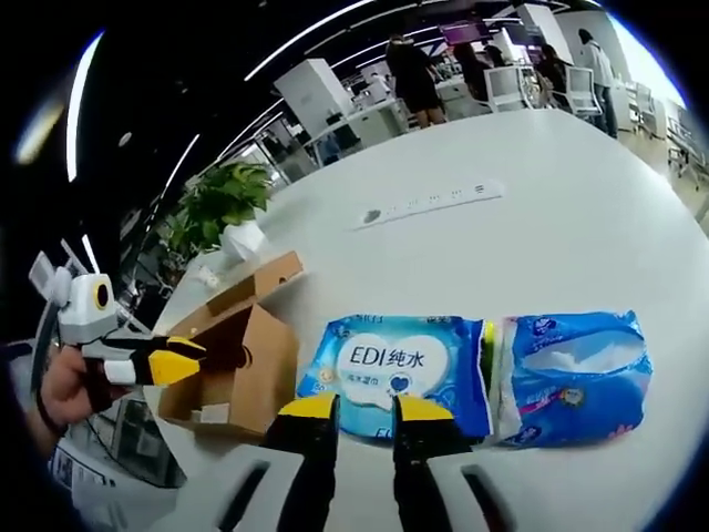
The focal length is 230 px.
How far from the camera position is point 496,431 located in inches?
4.83

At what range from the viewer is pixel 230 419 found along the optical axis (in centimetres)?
16.8

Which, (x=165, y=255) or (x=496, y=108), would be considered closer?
(x=496, y=108)

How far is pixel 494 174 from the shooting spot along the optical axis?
1.173 ft

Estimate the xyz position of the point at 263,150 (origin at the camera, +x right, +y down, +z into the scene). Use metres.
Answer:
(-2.566, -3.419, 4.808)

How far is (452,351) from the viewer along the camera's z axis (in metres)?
0.179

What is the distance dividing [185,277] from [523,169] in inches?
70.75

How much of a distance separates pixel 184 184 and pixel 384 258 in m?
6.539

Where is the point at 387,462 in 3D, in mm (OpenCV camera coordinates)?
(21, 162, 168)

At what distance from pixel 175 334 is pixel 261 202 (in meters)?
0.463

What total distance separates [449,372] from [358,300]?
178 mm

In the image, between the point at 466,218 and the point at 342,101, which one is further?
the point at 342,101

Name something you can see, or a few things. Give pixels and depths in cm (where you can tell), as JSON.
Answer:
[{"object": "wipes pack", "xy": [388, 371], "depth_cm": 19.6}, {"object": "box", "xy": [239, 366]}, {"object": "tissue pack", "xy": [569, 371]}]

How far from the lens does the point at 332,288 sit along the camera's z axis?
366mm

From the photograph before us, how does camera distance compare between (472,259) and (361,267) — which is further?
(361,267)

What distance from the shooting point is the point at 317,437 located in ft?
0.214

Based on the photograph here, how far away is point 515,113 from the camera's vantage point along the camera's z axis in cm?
53.2

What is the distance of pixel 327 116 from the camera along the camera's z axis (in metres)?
4.200
